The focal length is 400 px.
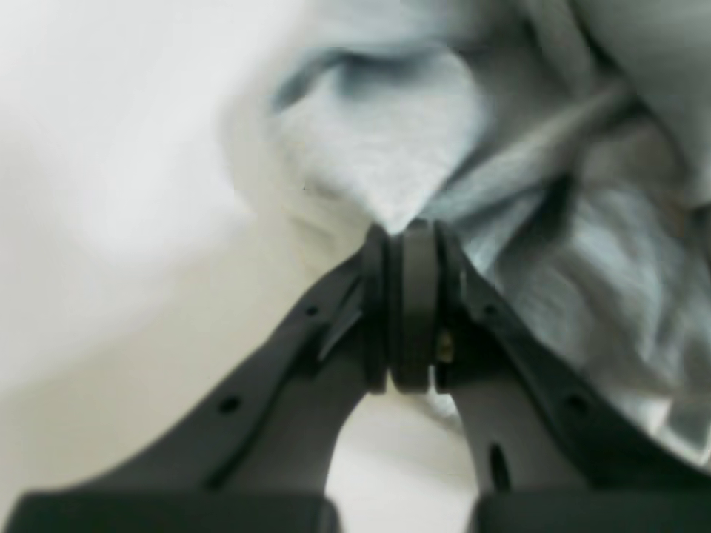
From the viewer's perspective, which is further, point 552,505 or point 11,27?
point 11,27

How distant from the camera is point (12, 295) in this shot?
5.71 inches

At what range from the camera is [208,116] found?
148 mm

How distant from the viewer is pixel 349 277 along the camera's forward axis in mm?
96

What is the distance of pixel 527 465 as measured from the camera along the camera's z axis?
0.203 feet

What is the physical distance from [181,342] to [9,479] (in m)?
0.07

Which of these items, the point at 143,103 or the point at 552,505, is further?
the point at 143,103

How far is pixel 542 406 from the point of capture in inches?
2.28

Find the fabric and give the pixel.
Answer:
[629,223]

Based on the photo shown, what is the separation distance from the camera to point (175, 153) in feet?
0.48

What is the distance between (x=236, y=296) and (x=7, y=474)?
0.09m

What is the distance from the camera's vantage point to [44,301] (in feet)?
0.47

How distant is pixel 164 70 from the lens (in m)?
0.15

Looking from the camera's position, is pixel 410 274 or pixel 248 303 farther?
pixel 248 303

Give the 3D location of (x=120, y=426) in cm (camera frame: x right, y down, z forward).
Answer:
(-7.7, 5.3, 14.3)

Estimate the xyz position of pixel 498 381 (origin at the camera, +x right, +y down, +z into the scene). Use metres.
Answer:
(0.027, 0.021, 0.072)

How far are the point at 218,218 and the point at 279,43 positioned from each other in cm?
6.6

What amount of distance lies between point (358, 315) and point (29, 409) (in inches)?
4.91
